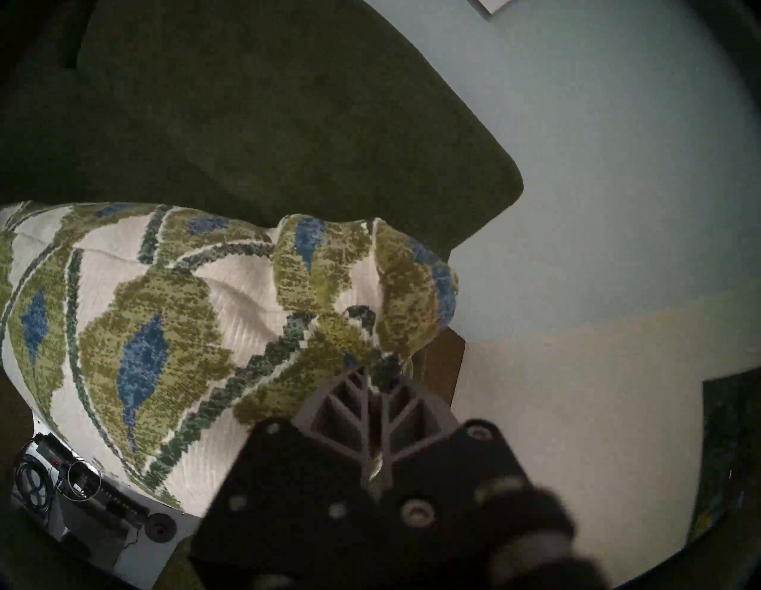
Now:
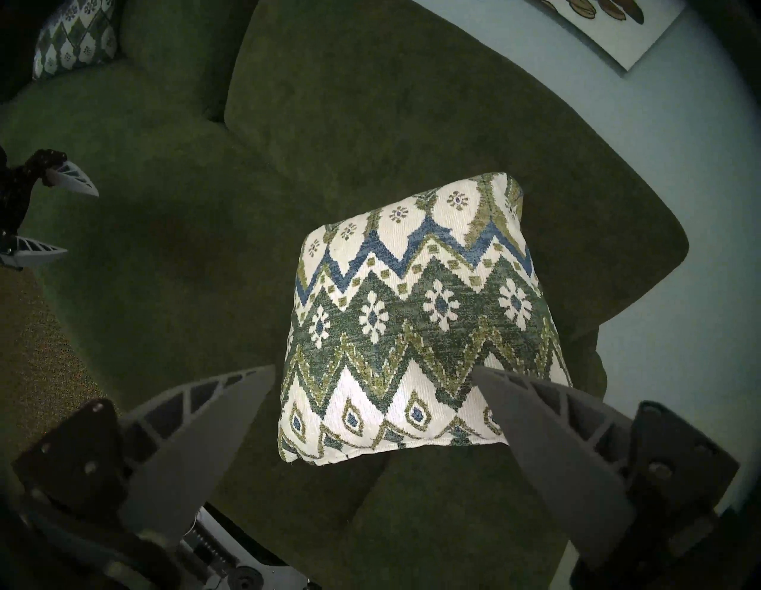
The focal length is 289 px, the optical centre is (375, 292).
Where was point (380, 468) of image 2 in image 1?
hidden
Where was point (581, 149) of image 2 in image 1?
[417, 93]
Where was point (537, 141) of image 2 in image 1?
[374, 83]
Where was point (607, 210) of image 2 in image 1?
[440, 154]
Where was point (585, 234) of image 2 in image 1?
[419, 176]
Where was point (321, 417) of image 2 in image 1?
hidden
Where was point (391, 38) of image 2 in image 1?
out of view
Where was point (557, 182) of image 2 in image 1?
[394, 125]
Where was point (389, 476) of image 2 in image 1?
hidden
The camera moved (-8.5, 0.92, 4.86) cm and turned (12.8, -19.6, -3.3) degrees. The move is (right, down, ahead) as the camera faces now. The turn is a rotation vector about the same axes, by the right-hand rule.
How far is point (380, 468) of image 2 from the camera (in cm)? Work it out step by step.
Match in image 1: hidden, so can't triangulate
Depth by eye ≈ 47.5 cm
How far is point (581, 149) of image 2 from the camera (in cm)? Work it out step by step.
Match in image 1: (417, 93)
Lens distortion: too large to triangulate
Depth by eye ≈ 41.1 cm
